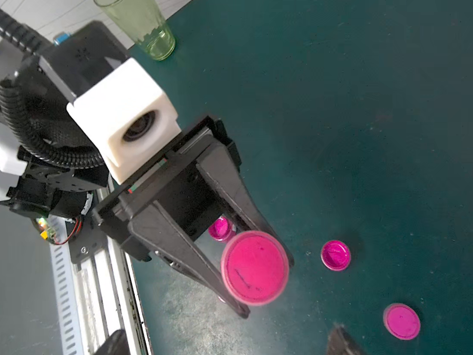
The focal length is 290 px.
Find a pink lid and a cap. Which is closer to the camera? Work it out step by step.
Pink lid: pixel (255, 261), depth ≈ 13.8 cm
Cap: pixel (335, 254), depth ≈ 35.2 cm
Comparison: 13.8 < 35.2
Answer: pink lid
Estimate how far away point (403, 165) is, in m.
0.369
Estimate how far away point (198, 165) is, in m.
0.184
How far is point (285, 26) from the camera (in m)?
0.499
